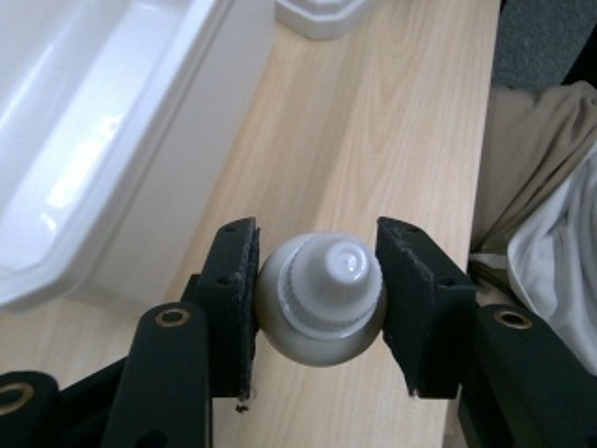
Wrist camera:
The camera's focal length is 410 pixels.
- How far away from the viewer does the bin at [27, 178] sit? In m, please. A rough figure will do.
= 0.25
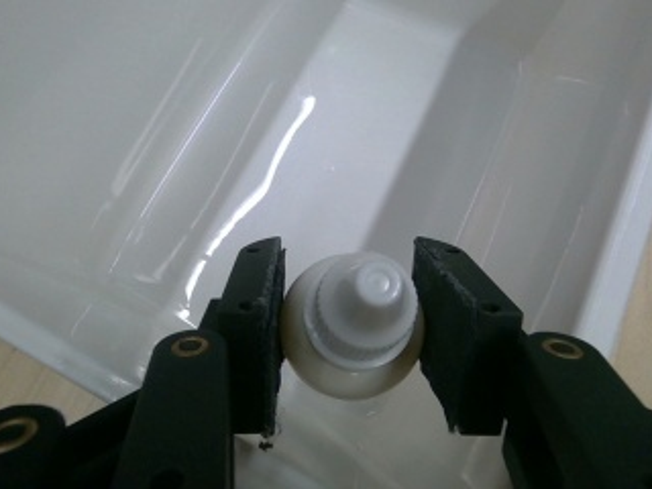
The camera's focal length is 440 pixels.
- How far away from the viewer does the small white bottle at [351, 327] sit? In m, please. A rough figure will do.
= 0.08
